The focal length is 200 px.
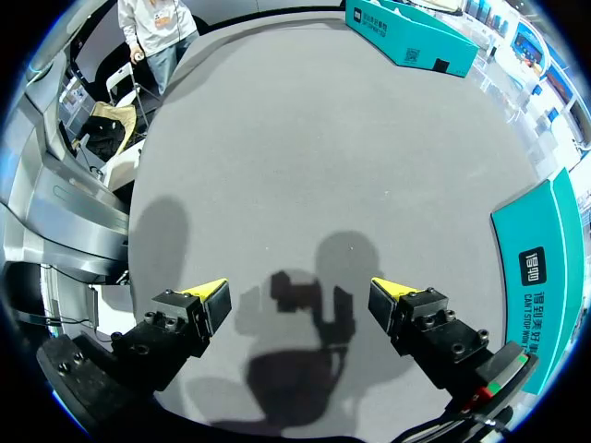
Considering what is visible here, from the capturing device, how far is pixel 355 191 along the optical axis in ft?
0.79

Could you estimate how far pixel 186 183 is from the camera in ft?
0.87

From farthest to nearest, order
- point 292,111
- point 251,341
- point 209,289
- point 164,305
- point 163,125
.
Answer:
1. point 163,125
2. point 292,111
3. point 251,341
4. point 209,289
5. point 164,305

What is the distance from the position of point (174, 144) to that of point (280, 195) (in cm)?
23.8

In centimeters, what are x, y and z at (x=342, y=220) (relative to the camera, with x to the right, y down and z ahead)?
(5.1, 0.9, 23.1)

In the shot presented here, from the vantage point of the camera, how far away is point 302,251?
0.22m

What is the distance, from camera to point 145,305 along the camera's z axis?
20.5 centimetres

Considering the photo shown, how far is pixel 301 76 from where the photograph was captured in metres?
0.33

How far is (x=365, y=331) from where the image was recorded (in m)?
0.19

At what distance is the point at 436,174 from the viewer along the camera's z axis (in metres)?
0.24

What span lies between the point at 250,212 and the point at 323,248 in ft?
0.33

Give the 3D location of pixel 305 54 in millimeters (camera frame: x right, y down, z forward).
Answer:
(13, -385, 364)

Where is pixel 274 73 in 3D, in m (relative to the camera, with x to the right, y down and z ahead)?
(-0.054, -0.298, 0.340)

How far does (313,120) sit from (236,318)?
30.1cm

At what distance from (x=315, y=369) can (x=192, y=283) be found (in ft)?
0.62

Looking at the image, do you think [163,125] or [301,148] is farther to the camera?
[163,125]

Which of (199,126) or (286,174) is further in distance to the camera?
(199,126)

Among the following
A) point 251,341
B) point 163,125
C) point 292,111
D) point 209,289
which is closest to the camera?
point 209,289

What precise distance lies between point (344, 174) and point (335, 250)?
100 millimetres

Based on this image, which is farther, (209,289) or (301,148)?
(301,148)

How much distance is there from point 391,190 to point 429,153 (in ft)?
0.36

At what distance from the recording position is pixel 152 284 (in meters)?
0.22

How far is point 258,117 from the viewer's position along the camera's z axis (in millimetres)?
296
